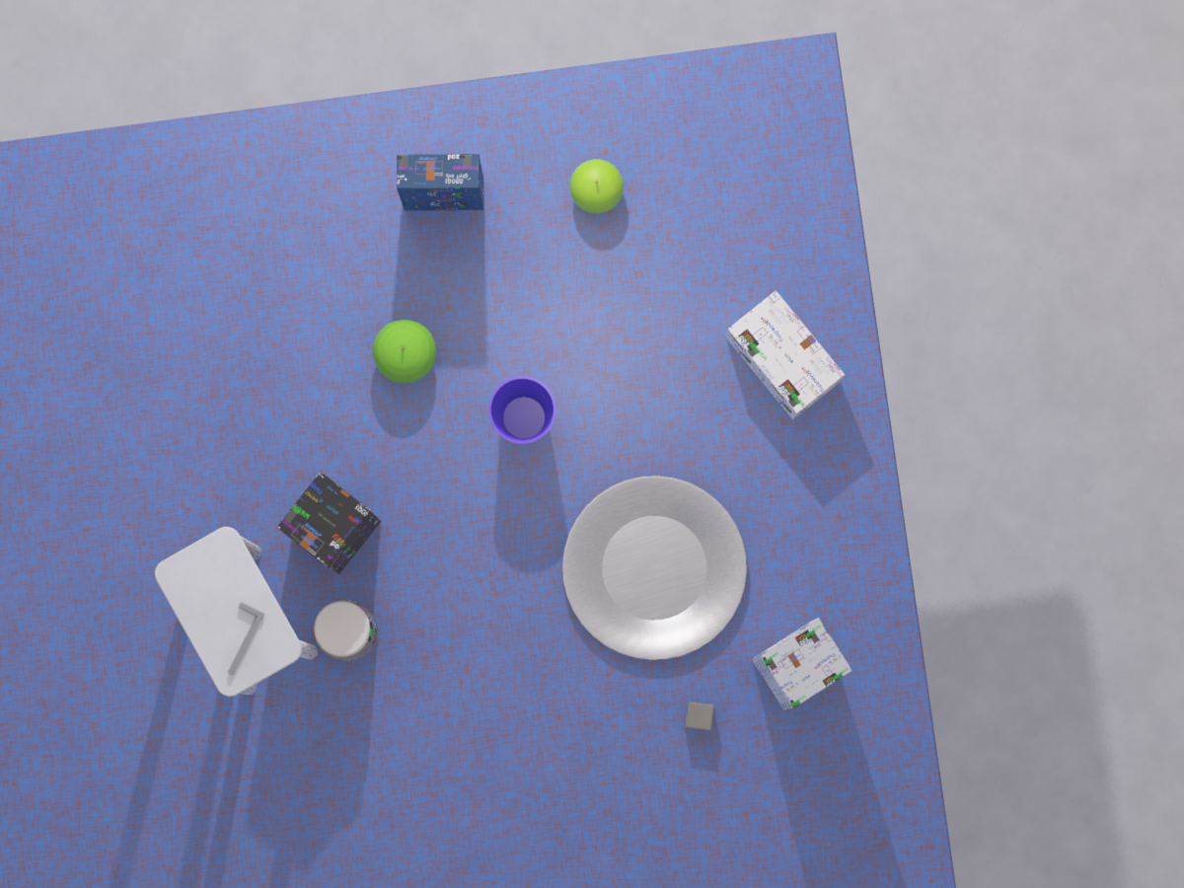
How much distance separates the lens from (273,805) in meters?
3.996

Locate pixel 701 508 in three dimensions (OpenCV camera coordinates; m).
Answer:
(0.125, 0.074, 4.012)

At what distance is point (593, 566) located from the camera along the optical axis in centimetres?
401.0

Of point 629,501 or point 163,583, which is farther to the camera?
point 629,501

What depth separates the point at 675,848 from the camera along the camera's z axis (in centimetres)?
399.1

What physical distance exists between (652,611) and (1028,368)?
1129 millimetres

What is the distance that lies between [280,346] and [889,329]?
1204 millimetres

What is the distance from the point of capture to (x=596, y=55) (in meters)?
4.991

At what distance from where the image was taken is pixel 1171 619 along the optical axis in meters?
4.922

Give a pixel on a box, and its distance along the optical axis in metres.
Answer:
(329,523), 3.826 metres

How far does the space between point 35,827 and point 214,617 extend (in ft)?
1.359

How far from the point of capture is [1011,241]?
16.297 ft

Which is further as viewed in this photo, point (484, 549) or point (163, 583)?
point (484, 549)

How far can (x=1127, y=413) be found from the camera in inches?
194.74

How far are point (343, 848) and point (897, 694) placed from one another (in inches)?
25.77

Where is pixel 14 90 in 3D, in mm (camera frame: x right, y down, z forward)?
(-821, -503, 4988)

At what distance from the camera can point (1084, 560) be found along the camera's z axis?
492.9 cm
